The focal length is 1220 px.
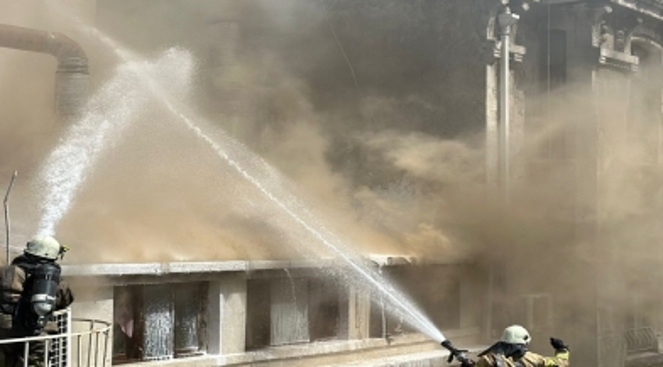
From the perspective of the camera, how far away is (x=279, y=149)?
781 inches

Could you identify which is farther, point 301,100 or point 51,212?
point 301,100

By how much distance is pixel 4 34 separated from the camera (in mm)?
17938

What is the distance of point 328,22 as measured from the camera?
20.7 metres

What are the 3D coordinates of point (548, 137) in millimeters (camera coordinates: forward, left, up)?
(20038, -3497, 731)

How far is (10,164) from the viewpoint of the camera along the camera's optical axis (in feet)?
58.9

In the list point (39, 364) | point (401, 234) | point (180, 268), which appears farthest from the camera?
point (401, 234)

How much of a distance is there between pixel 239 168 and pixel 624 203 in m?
7.23

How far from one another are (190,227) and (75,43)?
4.75 meters

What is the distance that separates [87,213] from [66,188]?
168 cm

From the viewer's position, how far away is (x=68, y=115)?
58.7 feet

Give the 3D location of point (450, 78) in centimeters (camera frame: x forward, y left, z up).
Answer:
(1926, -185, 163)

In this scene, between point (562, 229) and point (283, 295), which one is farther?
point (562, 229)

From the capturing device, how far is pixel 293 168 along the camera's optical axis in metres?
19.4

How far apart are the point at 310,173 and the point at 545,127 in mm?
3880

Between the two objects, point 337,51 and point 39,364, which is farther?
point 337,51

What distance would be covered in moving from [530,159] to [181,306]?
8.55m

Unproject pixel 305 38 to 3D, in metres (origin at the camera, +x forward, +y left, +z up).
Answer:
(21.00, 0.45, 2.48)

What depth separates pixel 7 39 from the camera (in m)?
18.0

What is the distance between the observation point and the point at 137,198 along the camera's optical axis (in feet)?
52.9

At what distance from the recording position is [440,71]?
19.4m

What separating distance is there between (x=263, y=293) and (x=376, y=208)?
16.9 feet

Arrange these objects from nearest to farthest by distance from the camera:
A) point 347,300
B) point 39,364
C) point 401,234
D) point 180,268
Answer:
point 39,364 → point 180,268 → point 347,300 → point 401,234
